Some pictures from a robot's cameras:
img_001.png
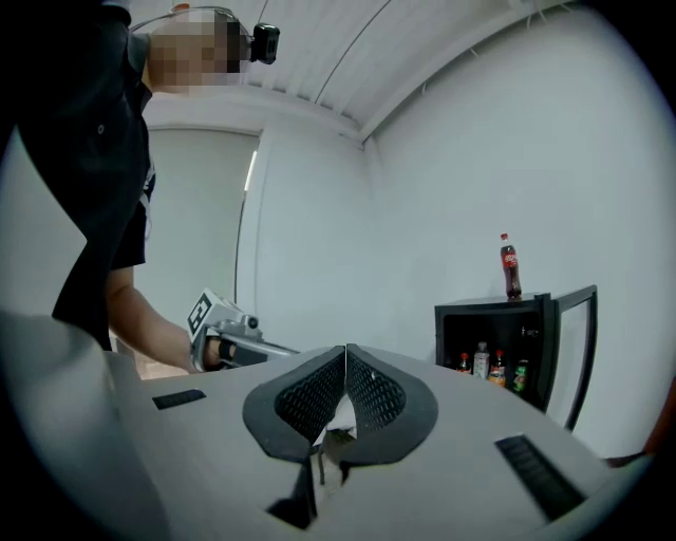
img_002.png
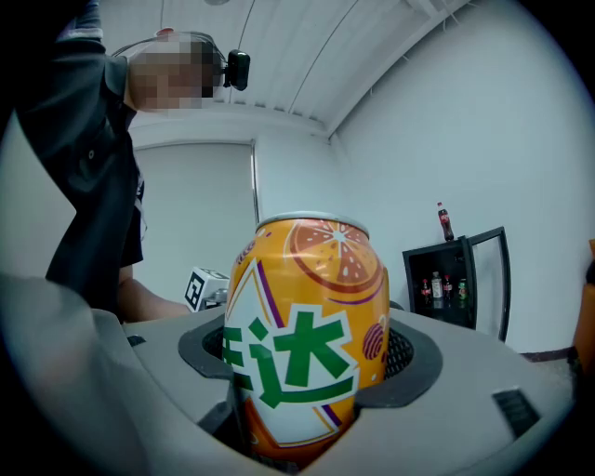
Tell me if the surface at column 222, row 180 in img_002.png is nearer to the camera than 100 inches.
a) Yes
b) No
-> a) Yes
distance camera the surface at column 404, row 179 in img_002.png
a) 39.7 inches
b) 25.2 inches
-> a) 39.7 inches
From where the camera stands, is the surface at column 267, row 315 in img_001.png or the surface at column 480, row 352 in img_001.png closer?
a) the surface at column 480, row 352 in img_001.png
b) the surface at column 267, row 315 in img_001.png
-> a) the surface at column 480, row 352 in img_001.png
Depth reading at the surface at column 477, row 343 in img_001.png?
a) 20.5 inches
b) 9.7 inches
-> a) 20.5 inches
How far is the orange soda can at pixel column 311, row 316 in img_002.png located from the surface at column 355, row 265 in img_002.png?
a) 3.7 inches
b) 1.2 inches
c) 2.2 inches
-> b) 1.2 inches
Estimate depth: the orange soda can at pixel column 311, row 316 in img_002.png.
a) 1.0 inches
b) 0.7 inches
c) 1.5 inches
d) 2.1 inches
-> d) 2.1 inches
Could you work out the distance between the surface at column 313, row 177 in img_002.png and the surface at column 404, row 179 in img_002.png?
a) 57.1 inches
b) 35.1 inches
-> b) 35.1 inches
